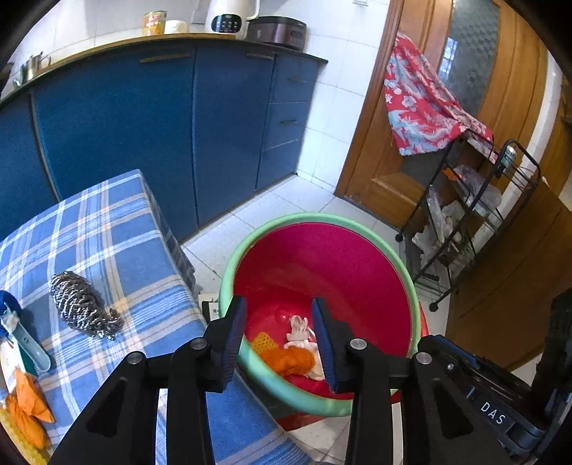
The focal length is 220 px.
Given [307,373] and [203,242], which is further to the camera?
[203,242]

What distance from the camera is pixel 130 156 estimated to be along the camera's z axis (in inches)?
18.68

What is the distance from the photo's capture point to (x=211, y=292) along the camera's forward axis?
76.9 cm

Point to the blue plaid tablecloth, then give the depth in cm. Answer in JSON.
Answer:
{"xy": [118, 243], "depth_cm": 19.1}

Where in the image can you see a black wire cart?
[475,214]

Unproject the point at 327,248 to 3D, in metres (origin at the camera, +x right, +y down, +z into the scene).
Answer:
(0.070, 0.006, 0.325)

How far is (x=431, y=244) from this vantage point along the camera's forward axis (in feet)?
2.808

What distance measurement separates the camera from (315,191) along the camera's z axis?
1327mm

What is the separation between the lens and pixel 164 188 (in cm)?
65.0

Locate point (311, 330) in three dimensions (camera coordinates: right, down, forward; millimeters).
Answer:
(61, 174, 417)

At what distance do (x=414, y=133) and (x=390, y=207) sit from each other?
1.649 feet

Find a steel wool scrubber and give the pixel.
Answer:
(80, 304)

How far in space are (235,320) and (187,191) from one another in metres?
0.764

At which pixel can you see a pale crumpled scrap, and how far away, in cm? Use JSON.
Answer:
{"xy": [298, 330], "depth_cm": 41.0}

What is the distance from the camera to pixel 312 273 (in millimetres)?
361

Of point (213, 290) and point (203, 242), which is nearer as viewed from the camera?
point (213, 290)

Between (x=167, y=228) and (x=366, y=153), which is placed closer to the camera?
(x=167, y=228)

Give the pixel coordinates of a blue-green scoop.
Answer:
(25, 339)

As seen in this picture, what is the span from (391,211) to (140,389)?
133.3 cm

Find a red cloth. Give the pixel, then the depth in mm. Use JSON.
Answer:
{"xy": [422, 104], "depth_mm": 683}

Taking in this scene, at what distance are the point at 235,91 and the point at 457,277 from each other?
1276mm

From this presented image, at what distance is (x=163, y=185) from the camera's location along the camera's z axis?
25.17 inches

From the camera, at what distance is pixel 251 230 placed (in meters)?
1.014
